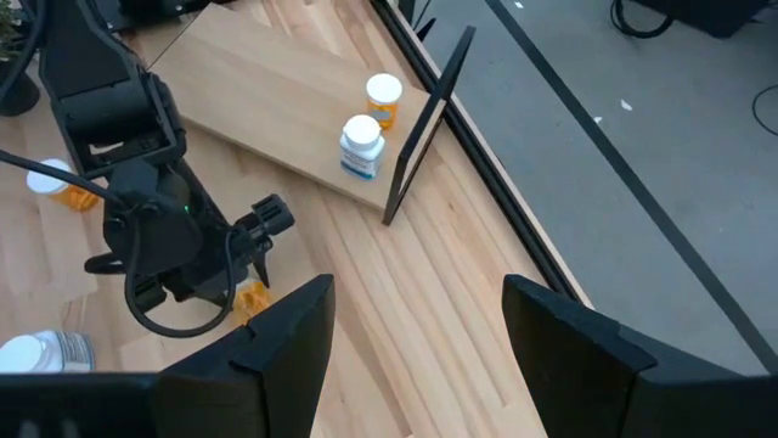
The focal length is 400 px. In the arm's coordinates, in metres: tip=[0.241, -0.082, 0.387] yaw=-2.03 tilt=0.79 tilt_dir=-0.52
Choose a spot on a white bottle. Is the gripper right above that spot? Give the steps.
White bottle: at (362, 144)
Going straight down, the gripper lands at: (373, 373)
Offset right in the picture ≈ -0.022 m
Offset up in the picture ≈ 0.234 m
Picture right, in the arm's axes = (cos(yaw), sin(yaw)) = (cos(-2.03), sin(-2.03)) = (-0.443, -0.896)
Picture up, in the arm's axes = (-sin(yaw), cos(yaw)) = (0.896, -0.443)
Move = offset right × picture right + offset up × picture up = -0.022 × (-0.443, -0.896) + 0.234 × (0.896, -0.443) = (0.219, -0.084) m
New position = tip + move = (0.241, -0.082) + (0.219, -0.084) = (0.460, -0.166) m
Distance to move = √(0.219² + (-0.084)²) = 0.235 m
Lined up (within 0.02 m)? 0.235 ≥ 0.02, so no
